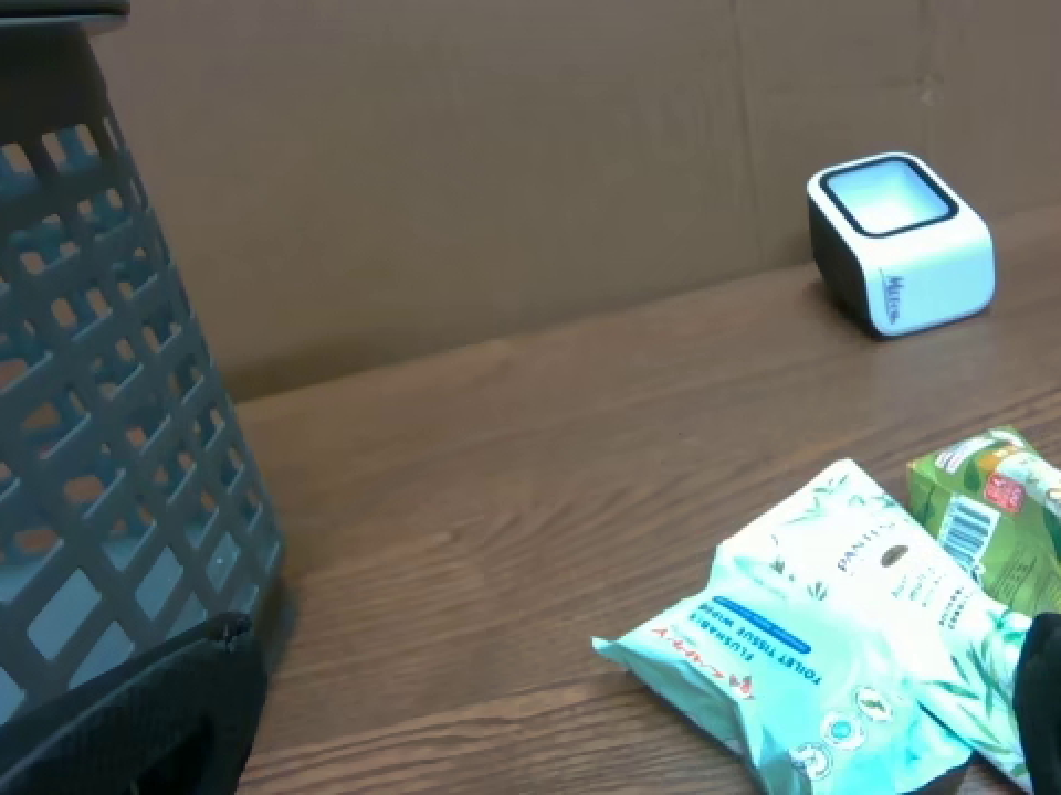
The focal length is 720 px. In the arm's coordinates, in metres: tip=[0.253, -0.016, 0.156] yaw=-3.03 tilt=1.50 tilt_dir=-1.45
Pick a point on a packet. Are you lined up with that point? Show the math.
Packet: at (1046, 544)
Where the gripper would land if lowered vertically: below the image
Offset right in the image ~ 0.128 m
Offset up in the image ~ 0.130 m
Image right, in the arm's axes = (cos(yaw), sin(yaw)) = (cos(-3.03), sin(-3.03)) = (-0.994, -0.111)
Image up, in the arm's axes = (-sin(yaw), cos(yaw)) = (0.111, -0.994)
Move = offset right * image right + offset up * image up = 0.128 * (-0.994, -0.111) + 0.130 * (0.111, -0.994) = (-0.113, -0.143) m
New position = tip + move = (0.253, -0.016) + (-0.113, -0.143) = (0.140, -0.159) m
Length of the move = sqrt((-0.113)**2 + (-0.143)**2) = 0.182 m
Lined up (within 0.02 m)? 0.182 >= 0.02, so no
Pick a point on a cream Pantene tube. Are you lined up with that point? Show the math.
Cream Pantene tube: at (838, 537)
Where the gripper would land if lowered vertically: below the image
Offset right in the image ~ 0.061 m
Offset up in the image ~ 0.160 m
Image right, in the arm's axes = (cos(yaw), sin(yaw)) = (cos(-3.03), sin(-3.03)) = (-0.994, -0.111)
Image up, in the arm's axes = (-sin(yaw), cos(yaw)) = (0.111, -0.994)
Move = offset right * image right + offset up * image up = 0.061 * (-0.994, -0.111) + 0.160 * (0.111, -0.994) = (-0.043, -0.166) m
New position = tip + move = (0.253, -0.016) + (-0.043, -0.166) = (0.210, -0.182) m
Length of the move = sqrt((-0.043)**2 + (-0.166)**2) = 0.171 m
Lined up (within 0.02 m)? 0.171 >= 0.02, so no
